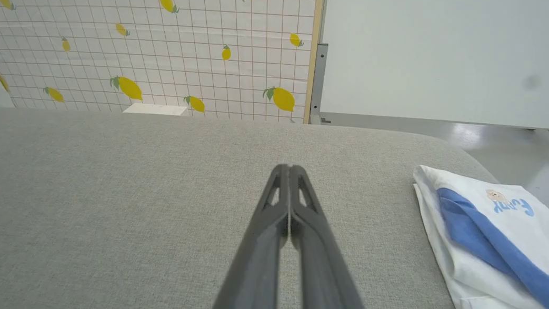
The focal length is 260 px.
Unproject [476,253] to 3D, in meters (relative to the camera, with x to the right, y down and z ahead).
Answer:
(0.189, 0.093, 0.235)

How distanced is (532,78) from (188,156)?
54.07 inches

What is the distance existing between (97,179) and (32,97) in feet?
3.755

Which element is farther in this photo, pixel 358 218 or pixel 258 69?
pixel 258 69

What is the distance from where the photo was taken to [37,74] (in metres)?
1.004

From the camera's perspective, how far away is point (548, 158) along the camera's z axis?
1045 mm

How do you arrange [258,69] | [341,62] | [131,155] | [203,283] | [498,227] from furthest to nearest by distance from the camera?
[341,62]
[258,69]
[131,155]
[498,227]
[203,283]

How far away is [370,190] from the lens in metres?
0.339

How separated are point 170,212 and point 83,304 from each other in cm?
10.6

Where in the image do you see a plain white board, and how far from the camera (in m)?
(458, 38), 0.938 m

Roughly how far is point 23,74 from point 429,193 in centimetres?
144.6

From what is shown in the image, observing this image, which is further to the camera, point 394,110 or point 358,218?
point 394,110

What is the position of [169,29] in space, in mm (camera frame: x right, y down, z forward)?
(-357, -423, 859)

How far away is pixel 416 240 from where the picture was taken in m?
0.280

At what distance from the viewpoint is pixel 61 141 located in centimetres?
38.2

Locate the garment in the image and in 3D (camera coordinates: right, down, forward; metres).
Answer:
[500, 238], at (0.212, 0.079, 0.233)

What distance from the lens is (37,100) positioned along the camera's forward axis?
1.074m

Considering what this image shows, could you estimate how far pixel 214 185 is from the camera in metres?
0.323

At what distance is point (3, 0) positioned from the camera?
0.841m
